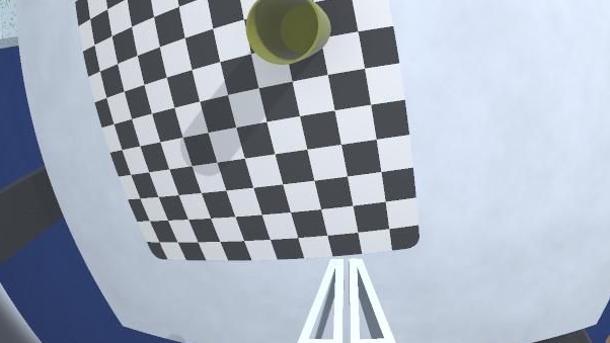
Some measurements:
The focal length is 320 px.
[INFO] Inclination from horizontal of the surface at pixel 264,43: 89 deg
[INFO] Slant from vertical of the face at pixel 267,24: 2 deg
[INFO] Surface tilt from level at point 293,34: 0 deg
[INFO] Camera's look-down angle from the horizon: 64 deg
